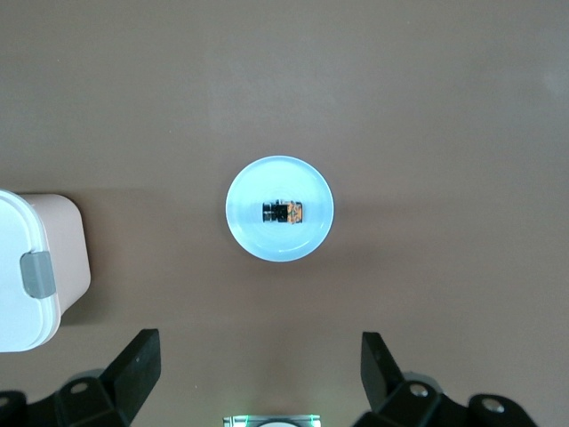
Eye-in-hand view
In the tool frame, the up-or-down offset from the tool line to the blue plate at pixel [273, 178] is 0.072 metres up.
Measured along the approach axis, the fingertips are short of the blue plate by 0.443 metres.
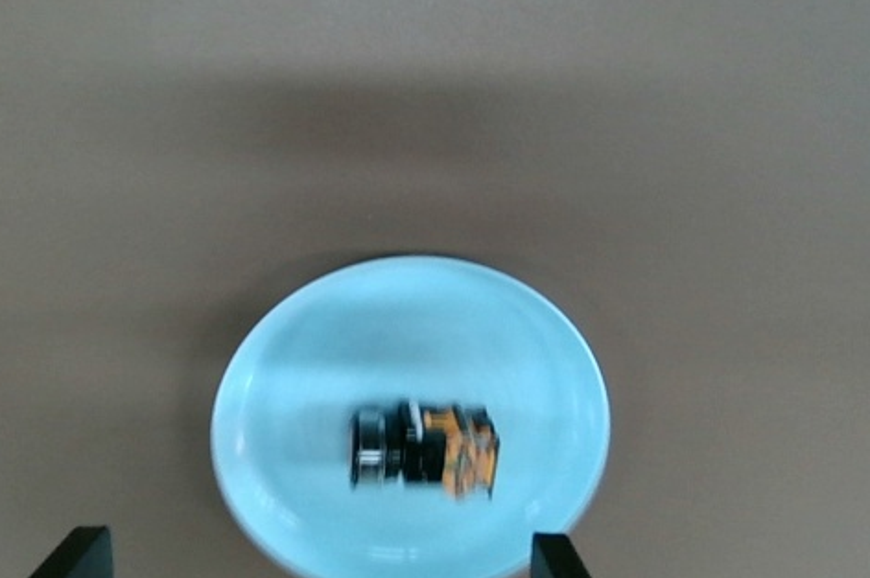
In the tool frame, the up-or-down offset from the tool line to the blue plate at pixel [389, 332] is 0.021 metres up.
Measured along the approach axis, the fingertips are short of the blue plate by 0.171 metres.
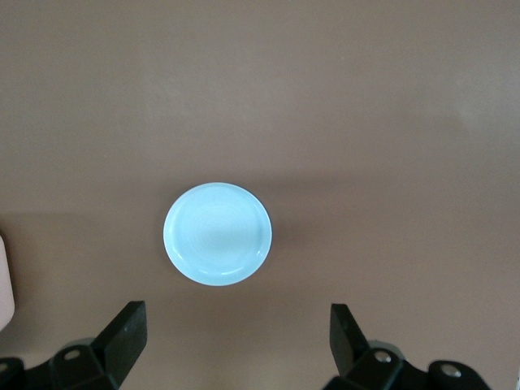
Measured along the approach axis, the fingertips are short of the blue plate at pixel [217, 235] by 0.390 metres.
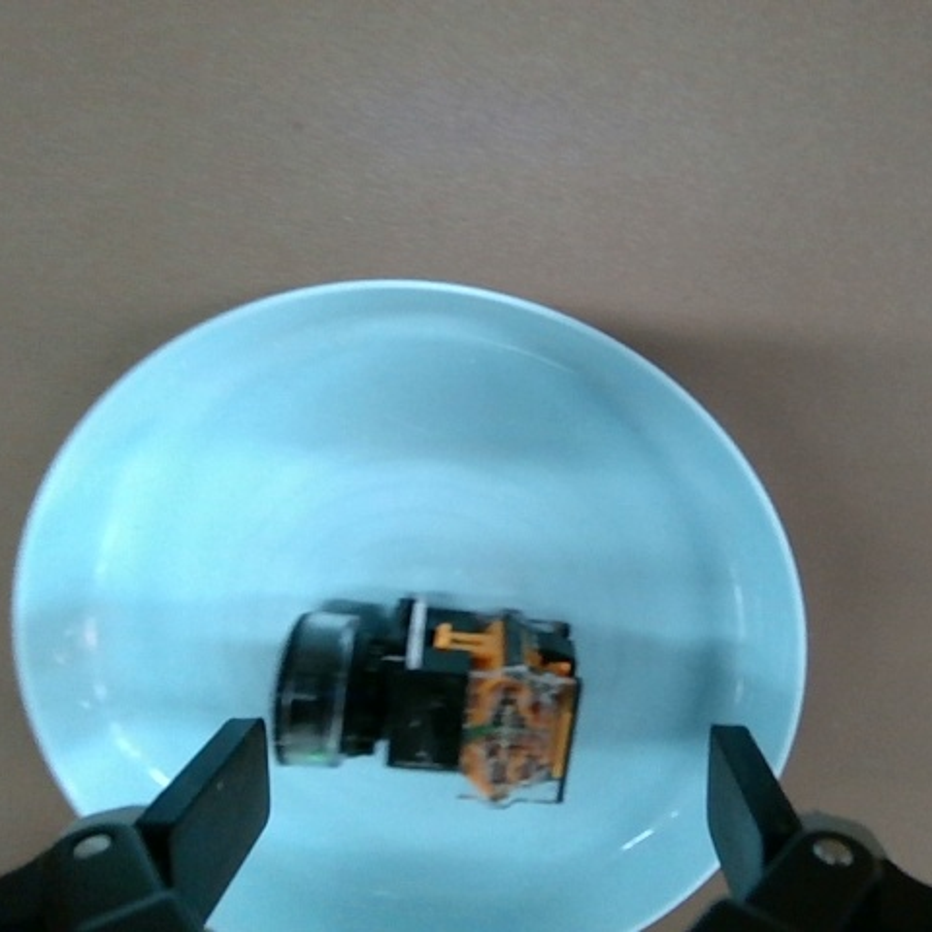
Measured along the approach axis, the fingertips are short of the blue plate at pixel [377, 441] by 0.022 metres.
